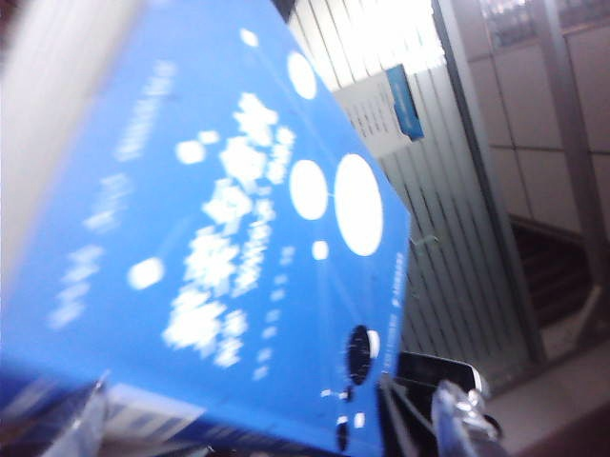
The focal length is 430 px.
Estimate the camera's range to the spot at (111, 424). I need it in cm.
Depth: 10.4 centimeters.
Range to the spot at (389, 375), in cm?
Approximately 26.1 centimeters.
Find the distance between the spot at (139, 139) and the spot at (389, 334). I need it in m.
Approximately 0.203 meters.
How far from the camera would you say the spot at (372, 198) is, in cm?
Maybe 26.6 centimeters.
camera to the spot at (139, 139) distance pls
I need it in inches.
4.4 inches from the camera.
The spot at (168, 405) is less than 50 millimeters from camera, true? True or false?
False.
